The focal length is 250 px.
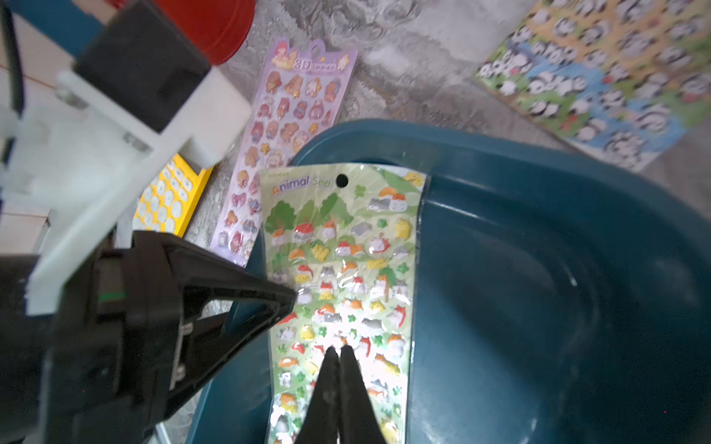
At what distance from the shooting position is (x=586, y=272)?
4.81 inches

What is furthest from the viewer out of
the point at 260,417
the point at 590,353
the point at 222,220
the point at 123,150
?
the point at 222,220

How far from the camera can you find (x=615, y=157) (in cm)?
12.4

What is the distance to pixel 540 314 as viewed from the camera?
129 mm

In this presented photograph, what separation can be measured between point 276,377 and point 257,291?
3.24 inches

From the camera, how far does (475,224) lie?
145mm

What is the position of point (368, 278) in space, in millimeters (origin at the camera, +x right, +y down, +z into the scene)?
(17, 35, 157)

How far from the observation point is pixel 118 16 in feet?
0.217

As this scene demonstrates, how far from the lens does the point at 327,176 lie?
14.1cm

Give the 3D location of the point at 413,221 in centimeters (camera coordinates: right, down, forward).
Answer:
(4.5, 0.1, 15.3)

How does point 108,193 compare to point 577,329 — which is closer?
point 108,193

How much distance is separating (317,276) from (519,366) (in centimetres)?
11.8

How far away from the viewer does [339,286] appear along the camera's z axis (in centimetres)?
15.9

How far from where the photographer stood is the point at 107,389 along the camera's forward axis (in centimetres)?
7.4

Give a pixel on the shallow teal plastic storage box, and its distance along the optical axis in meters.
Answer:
(500, 269), 0.138 meters

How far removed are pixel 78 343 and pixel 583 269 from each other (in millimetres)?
198

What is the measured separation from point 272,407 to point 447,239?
166mm

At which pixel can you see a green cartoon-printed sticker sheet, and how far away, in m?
[347,250], 0.154 m

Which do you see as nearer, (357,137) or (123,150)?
(123,150)
